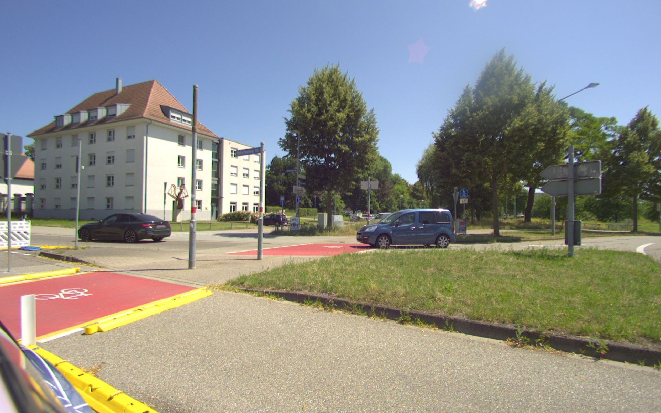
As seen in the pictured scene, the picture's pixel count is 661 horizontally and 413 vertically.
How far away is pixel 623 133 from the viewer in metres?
31.3

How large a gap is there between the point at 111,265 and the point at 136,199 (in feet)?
114

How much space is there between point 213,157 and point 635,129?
47691 millimetres

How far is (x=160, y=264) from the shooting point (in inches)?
391

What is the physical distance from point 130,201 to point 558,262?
141ft

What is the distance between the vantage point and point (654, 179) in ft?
94.8

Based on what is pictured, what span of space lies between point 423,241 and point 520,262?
17.1 ft

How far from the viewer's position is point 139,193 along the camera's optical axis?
39821 mm

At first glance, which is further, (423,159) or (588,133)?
(423,159)

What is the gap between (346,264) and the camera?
9422mm

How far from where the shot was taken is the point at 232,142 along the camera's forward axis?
2063 inches

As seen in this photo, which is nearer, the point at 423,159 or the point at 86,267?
the point at 86,267

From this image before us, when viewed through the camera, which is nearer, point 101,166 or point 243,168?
point 101,166

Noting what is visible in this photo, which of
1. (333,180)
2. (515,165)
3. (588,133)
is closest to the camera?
(515,165)

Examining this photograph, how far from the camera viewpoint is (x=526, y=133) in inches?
757

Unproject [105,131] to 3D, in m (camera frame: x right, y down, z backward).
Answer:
(-27.40, -8.92, -42.89)

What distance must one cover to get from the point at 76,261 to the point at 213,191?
136ft

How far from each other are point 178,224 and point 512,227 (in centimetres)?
3389

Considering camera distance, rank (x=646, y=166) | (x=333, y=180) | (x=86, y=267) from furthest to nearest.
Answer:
(x=646, y=166) → (x=333, y=180) → (x=86, y=267)

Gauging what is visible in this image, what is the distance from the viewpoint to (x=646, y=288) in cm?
603

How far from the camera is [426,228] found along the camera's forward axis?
1490cm

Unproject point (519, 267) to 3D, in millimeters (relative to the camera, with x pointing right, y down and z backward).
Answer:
(5003, 1551, -8866)

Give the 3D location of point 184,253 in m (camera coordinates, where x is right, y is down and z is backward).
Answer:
(-5.33, 1.77, -13.00)
